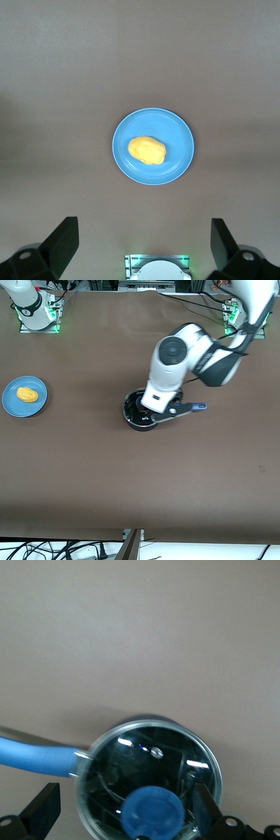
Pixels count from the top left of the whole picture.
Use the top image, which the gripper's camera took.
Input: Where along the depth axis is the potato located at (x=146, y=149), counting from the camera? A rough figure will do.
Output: Its depth is about 20 inches.
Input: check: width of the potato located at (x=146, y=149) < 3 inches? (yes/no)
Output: yes
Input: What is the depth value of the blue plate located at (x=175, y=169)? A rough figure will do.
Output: Close to 22 inches.
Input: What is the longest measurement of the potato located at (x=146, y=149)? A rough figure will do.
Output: 4 inches.
